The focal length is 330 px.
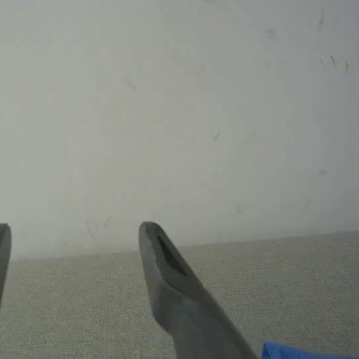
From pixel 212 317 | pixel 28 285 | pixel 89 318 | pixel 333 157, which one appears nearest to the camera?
pixel 212 317

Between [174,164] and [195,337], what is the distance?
48.1 centimetres

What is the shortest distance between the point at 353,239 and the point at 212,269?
7.09 inches

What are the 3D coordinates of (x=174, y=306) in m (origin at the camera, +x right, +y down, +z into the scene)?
(-0.001, 0.029, 0.077)

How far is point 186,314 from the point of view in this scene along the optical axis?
0.073 metres

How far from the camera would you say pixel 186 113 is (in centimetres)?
51.8

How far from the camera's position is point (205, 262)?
42.9cm

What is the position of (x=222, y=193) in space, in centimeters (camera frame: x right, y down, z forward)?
(6.7, 2.3, 57.0)

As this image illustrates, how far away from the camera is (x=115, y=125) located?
1.695 feet

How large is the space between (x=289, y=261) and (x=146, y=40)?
34.5 cm

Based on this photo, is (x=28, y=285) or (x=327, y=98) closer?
(x=28, y=285)

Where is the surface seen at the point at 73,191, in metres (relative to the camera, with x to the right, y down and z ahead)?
(-0.183, 0.022, 0.556)

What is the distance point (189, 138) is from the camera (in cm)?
53.2

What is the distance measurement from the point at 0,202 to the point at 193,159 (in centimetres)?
35.9

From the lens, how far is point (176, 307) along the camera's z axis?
77 millimetres

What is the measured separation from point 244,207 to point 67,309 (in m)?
0.340

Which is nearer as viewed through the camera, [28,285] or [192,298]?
[192,298]

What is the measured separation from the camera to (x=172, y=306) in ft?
0.257

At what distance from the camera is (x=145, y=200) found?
0.569m

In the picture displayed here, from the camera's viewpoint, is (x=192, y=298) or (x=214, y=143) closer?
(x=192, y=298)

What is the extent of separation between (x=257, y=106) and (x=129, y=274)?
30.4cm

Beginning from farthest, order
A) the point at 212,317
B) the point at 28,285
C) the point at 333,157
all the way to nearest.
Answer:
the point at 333,157, the point at 28,285, the point at 212,317

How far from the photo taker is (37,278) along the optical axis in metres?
0.417
